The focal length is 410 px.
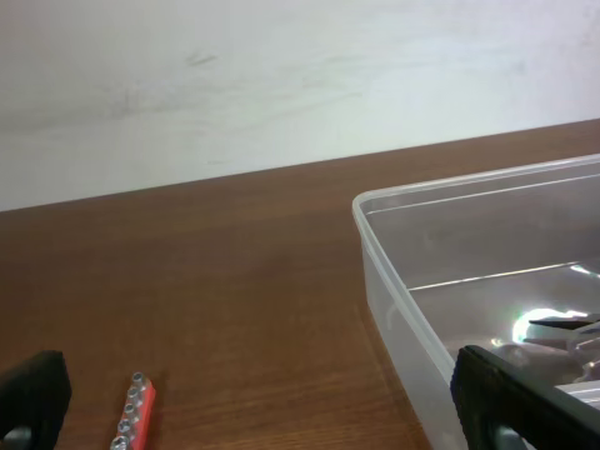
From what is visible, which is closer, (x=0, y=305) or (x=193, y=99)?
(x=0, y=305)

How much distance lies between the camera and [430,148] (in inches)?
25.05

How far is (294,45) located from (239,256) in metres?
0.31

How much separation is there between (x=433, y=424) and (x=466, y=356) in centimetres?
17.2

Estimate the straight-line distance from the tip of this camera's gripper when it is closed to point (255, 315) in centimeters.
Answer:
26.6

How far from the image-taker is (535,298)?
345mm

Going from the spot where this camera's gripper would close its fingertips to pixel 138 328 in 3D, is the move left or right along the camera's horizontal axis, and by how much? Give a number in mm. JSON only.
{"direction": "left", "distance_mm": 135}

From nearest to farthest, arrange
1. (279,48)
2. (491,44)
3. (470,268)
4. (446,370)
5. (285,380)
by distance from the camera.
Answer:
1. (446,370)
2. (285,380)
3. (470,268)
4. (279,48)
5. (491,44)

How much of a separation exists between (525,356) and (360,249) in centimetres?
17.4

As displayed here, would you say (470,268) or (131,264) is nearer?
(470,268)

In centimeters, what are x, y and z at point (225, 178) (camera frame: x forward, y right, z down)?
(61.2, -11.4, -7.1)

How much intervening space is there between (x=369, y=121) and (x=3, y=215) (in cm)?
57.5

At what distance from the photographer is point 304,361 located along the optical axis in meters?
0.31

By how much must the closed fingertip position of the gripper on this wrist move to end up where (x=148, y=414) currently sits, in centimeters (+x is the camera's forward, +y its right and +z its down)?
(17.3, -9.4, 9.6)

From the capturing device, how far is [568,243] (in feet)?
1.20

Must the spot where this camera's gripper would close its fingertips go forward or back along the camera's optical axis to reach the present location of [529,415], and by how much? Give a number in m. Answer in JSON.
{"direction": "back", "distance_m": 0.021}

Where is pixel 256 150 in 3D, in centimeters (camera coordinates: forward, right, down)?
(61.4, -6.6, -11.3)

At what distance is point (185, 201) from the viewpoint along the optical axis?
0.56m

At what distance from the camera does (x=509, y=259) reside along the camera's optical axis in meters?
0.37

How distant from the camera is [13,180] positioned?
0.57 meters

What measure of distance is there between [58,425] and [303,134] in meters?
0.56

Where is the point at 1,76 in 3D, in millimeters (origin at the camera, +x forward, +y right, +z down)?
(507, -400, -200)

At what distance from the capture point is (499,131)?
0.66 meters

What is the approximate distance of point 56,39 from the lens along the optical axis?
50.0 centimetres

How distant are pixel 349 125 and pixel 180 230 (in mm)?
298

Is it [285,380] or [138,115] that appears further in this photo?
[138,115]

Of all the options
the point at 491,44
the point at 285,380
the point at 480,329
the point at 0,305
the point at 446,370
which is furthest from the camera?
the point at 491,44
